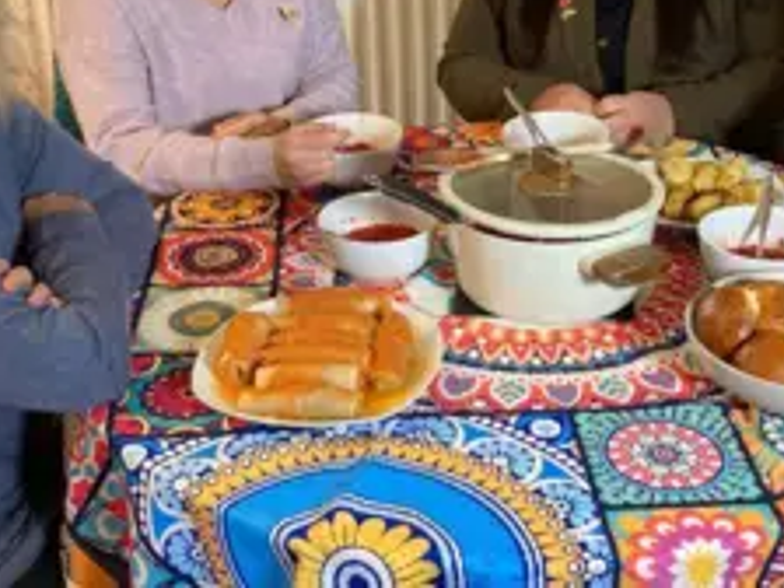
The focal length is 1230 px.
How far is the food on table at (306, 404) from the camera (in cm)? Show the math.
Endpoints: (235, 402), (361, 402)
Actual span ≈ 9.8 cm
Span in the image = 361 - 235 = 126 px
Distance = focal length * actual span / span in the image = 1230 * 9.8 / 126 = 95.7 cm
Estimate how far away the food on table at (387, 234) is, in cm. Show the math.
Endpoints: (343, 235), (421, 232)
Actual span ≈ 8.0 cm
Span in the image = sqrt((421 - 343)^2 + (235 - 232)^2) = 78 px
Distance = focal length * actual span / span in the image = 1230 * 8.0 / 78 = 126.2 cm
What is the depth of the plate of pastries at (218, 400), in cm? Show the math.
Endpoints: (195, 355), (442, 364)
Actual span ≈ 20.1 cm
Span in the image = sqrt((442 - 195)^2 + (364 - 355)^2) = 247 px
Distance = focal length * actual span / span in the image = 1230 * 20.1 / 247 = 100.1 cm
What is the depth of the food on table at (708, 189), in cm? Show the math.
Endpoints: (663, 178), (765, 175)
Actual span ≈ 11.0 cm
Span in the image = sqrt((765 - 663)^2 + (178 - 175)^2) = 102 px
Distance = focal length * actual span / span in the image = 1230 * 11.0 / 102 = 132.6 cm
